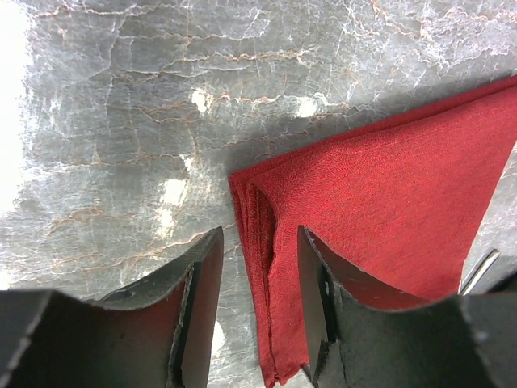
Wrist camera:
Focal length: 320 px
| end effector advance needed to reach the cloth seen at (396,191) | 7.3 cm |
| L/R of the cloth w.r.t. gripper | right |
